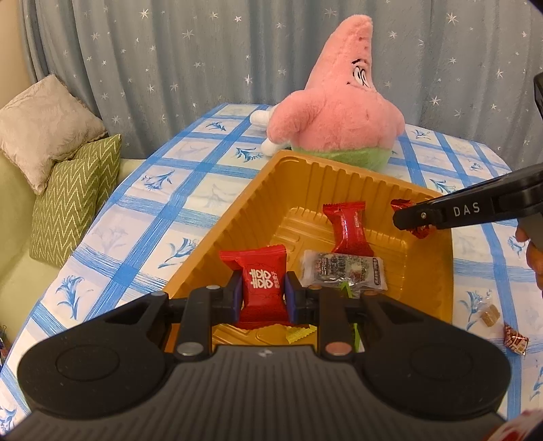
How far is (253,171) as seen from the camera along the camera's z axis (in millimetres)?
393

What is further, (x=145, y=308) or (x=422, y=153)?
(x=422, y=153)

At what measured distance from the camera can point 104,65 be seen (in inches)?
26.84

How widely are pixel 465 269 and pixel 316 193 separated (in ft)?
0.72

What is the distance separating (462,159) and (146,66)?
35.82 inches

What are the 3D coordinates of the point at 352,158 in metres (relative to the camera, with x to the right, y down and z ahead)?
(0.112, -0.072, 0.305)

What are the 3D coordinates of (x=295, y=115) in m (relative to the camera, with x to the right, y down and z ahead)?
(0.036, -0.118, 0.284)

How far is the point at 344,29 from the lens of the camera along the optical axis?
0.27m

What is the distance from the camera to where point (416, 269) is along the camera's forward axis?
0.729 feet

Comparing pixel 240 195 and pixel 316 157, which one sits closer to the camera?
pixel 240 195

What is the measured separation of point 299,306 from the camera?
0.10 metres

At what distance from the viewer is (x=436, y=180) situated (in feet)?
1.19

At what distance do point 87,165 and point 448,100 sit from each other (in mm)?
1078

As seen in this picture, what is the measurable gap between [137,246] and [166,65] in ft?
2.10

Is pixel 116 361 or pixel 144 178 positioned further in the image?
pixel 144 178

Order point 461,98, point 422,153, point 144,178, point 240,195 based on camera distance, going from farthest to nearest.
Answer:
point 461,98 > point 422,153 > point 144,178 > point 240,195

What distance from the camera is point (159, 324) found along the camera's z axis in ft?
0.25

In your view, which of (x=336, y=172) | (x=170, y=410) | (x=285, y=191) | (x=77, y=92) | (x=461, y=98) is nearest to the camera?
(x=170, y=410)

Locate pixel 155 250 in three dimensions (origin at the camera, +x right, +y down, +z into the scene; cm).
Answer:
(-13.3, 4.4, 28.5)

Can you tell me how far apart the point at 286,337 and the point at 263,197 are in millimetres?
141

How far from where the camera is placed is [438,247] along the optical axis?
196 millimetres

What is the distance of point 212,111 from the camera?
615mm

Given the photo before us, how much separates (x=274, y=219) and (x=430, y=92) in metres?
0.61
